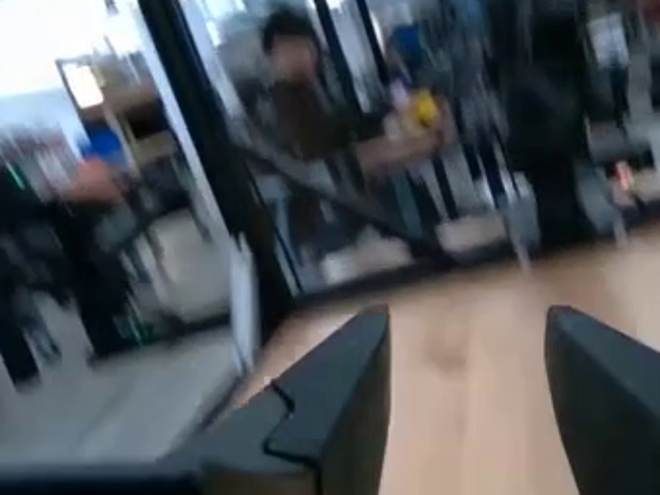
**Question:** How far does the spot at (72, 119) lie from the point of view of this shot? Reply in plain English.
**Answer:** The spot at (72, 119) appears at a camera distance of 410.1 cm.

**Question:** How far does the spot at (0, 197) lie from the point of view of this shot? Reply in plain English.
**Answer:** The spot at (0, 197) appears at a camera distance of 86.6 cm.

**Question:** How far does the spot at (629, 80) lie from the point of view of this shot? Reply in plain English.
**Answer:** The spot at (629, 80) appears at a camera distance of 50.4 cm.

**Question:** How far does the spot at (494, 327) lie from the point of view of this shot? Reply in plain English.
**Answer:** The spot at (494, 327) appears at a camera distance of 57.1 cm.

